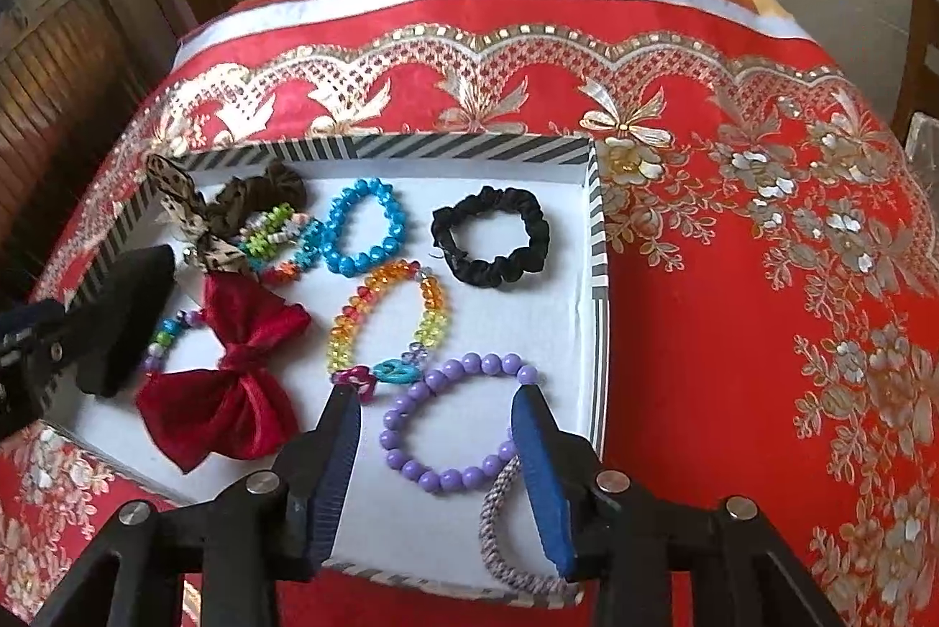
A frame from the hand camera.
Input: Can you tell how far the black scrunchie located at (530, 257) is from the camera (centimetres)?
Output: 21.8 cm.
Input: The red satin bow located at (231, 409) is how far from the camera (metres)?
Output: 0.194 m.
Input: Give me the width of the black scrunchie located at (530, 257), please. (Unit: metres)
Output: 0.058 m.
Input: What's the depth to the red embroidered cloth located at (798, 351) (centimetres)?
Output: 17.4 cm.
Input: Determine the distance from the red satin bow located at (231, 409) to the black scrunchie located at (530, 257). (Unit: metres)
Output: 0.166 m.
